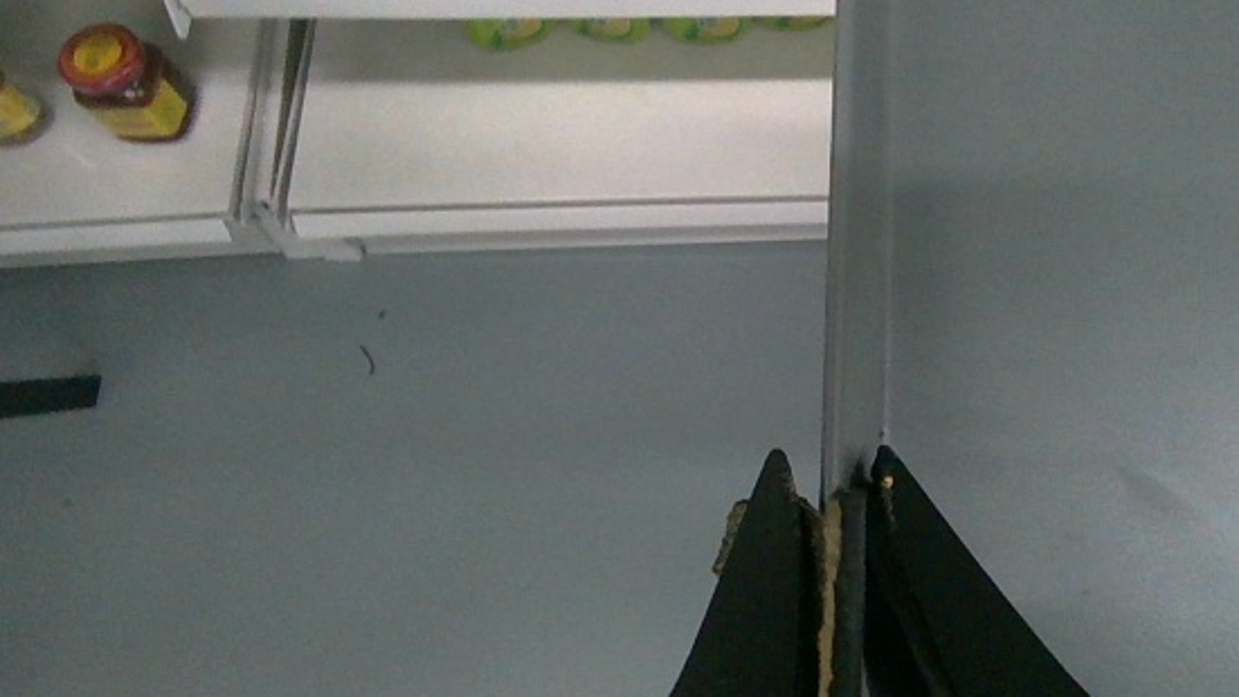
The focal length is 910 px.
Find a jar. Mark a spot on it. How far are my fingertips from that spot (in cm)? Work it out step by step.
Where the fingertips would meet: at (818, 484), depth ≈ 10.0 cm
Jar: at (122, 77), depth ≈ 79.3 cm
Ahead = object depth − fingertip depth = 79.3 − 10.0 = 69.3 cm
Right of the fingertips ≈ -55.0 cm
Down from the fingertips ≈ -20.0 cm
Total distance = √(ahead² + right² + down²) = √(69.3² + (-55.0)² + (-20.0)²) = 90.7 cm
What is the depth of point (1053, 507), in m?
0.10
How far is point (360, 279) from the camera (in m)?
1.01
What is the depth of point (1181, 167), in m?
0.12
